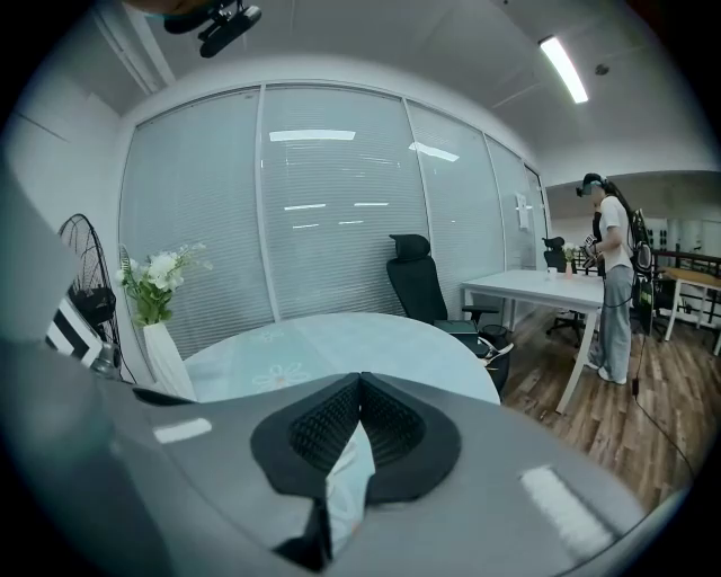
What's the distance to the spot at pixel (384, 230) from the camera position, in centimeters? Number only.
104.1
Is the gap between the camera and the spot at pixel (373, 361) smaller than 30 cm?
No
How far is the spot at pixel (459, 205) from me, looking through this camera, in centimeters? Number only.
122.3
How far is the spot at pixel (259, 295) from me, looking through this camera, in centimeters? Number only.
86.3
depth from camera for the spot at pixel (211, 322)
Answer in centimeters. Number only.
78.3
